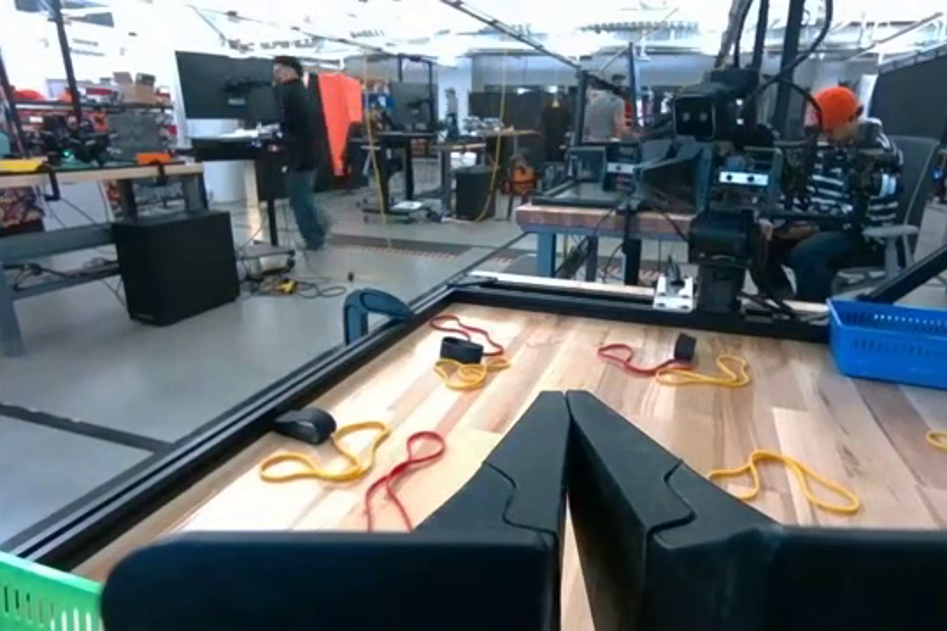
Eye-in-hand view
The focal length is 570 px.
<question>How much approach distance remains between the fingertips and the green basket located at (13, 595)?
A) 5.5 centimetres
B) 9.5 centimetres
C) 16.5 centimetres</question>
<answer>B</answer>
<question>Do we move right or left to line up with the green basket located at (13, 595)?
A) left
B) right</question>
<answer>A</answer>
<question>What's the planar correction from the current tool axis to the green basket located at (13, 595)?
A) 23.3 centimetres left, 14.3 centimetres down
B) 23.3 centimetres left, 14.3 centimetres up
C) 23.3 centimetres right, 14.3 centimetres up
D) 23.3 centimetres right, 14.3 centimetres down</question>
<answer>A</answer>
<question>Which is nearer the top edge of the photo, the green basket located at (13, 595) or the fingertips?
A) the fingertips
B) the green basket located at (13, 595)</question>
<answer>A</answer>
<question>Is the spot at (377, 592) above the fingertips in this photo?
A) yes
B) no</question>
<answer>B</answer>
